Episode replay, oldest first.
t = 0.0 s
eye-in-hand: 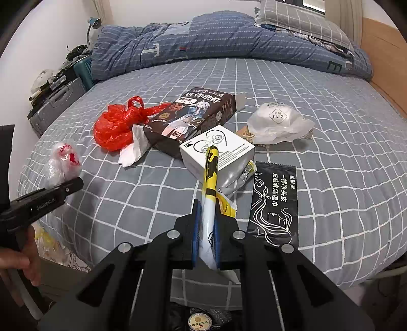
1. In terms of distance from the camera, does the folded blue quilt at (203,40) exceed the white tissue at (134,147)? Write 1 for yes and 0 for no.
1
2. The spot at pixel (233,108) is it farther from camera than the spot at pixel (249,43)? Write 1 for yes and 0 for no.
0
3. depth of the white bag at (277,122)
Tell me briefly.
Maybe 23.4 centimeters.
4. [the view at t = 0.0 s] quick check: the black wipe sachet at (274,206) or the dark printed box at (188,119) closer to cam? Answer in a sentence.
The black wipe sachet is nearer the lens.
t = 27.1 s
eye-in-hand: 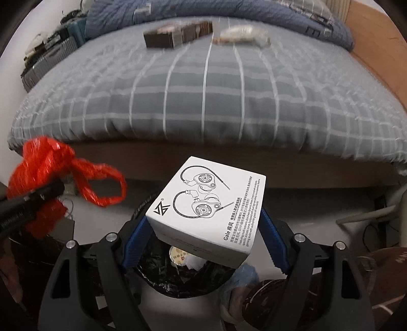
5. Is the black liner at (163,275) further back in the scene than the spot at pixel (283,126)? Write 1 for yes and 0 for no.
1
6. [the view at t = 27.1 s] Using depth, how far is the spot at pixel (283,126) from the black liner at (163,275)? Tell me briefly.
Looks like 41.9 centimeters.
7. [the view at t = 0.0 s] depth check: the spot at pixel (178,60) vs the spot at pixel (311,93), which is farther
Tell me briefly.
The spot at pixel (178,60), by depth.
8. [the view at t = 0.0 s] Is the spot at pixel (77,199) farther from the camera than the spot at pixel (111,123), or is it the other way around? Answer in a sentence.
My answer is the spot at pixel (111,123).
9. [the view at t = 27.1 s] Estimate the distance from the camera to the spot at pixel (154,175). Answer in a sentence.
It's roughly 37.1 centimeters from the lens.
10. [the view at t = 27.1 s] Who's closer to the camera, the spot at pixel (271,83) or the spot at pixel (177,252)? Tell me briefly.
Closer: the spot at pixel (271,83)
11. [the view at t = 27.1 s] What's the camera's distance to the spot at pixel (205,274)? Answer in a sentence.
I'd say 33.1 centimeters.
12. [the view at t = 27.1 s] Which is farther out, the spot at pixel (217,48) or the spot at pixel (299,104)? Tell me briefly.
the spot at pixel (217,48)
